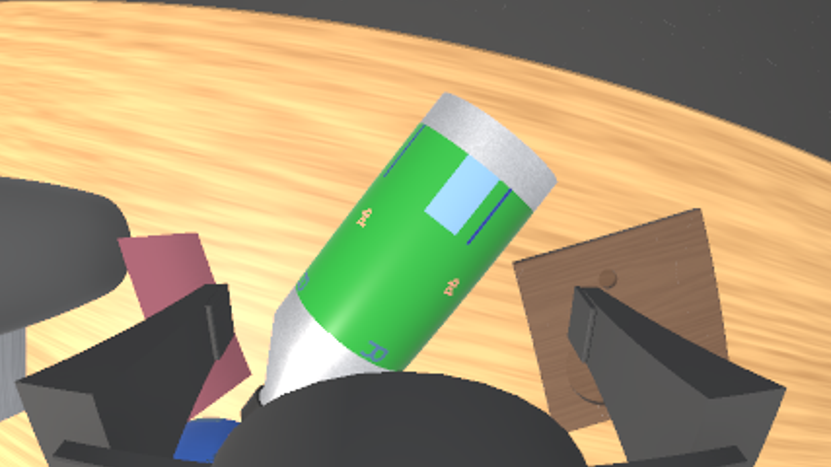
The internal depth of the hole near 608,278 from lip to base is 0.5 cm.
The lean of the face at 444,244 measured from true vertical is 72°.
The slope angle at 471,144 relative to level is 10°.
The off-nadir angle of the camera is 6°.
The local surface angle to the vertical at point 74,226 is 4°.
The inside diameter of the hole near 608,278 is 0.9 cm.
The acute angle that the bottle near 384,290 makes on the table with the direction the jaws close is 52°.
